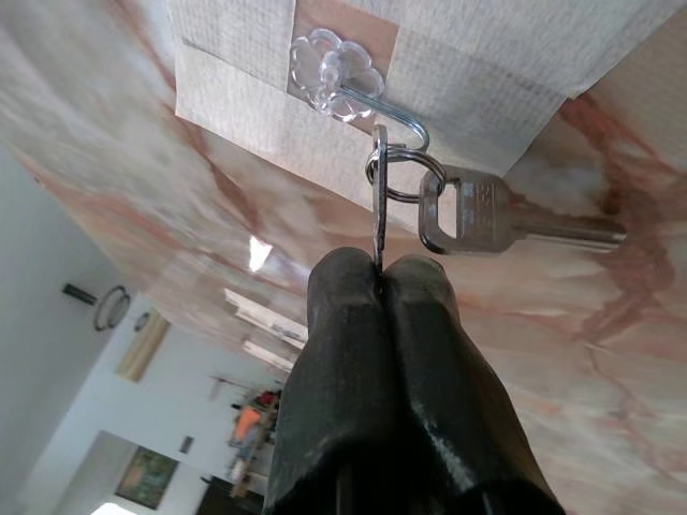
pixel (x=278, y=210) or pixel (x=575, y=211) nearer camera: pixel (x=575, y=211)
pixel (x=666, y=220) or pixel (x=205, y=84) farther away: pixel (x=205, y=84)
measured depth of pixel (x=571, y=218): 11.8cm
less depth (pixel (x=309, y=229) vs pixel (x=641, y=253)): pixel (x=641, y=253)
Distance (pixel (x=309, y=229), pixel (x=575, y=211)): 10.8cm
